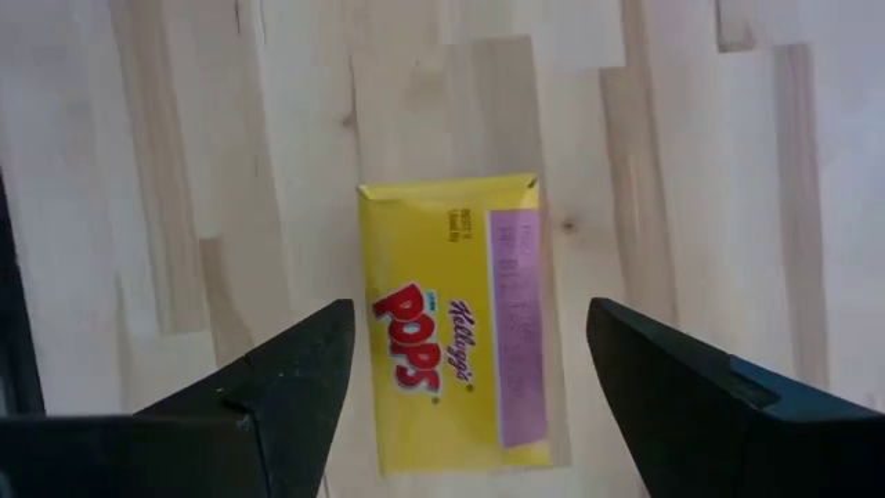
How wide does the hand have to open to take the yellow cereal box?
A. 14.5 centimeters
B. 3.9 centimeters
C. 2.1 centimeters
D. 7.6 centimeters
B. 3.9 centimeters
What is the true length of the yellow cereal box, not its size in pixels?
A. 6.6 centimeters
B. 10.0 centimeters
A. 6.6 centimeters
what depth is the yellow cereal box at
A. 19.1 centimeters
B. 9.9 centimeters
B. 9.9 centimeters
